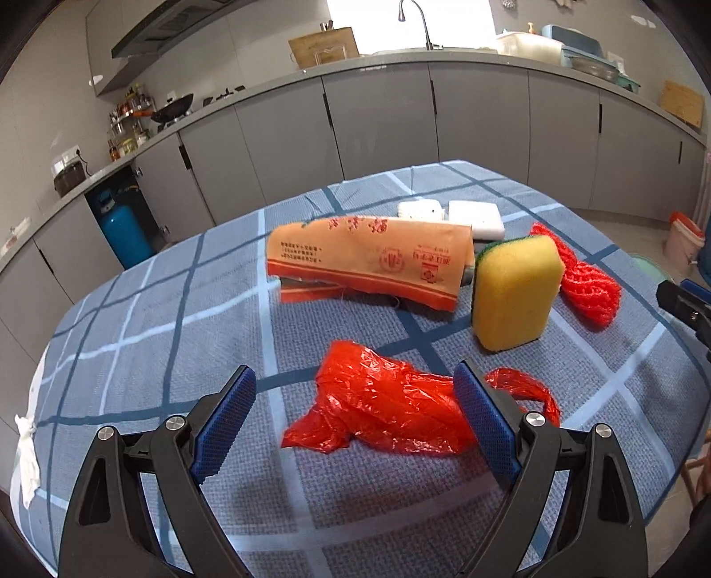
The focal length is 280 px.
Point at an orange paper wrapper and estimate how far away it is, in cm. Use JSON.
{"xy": [369, 262], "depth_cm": 19.5}
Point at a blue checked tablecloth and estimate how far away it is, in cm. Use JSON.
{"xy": [156, 338], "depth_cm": 23.7}
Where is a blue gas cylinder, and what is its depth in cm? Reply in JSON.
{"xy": [121, 226], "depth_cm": 123.0}
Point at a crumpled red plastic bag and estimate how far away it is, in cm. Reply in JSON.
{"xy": [391, 400], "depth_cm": 11.8}
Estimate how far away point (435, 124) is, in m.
0.930
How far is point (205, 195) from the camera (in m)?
1.319
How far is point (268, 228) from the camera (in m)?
0.347
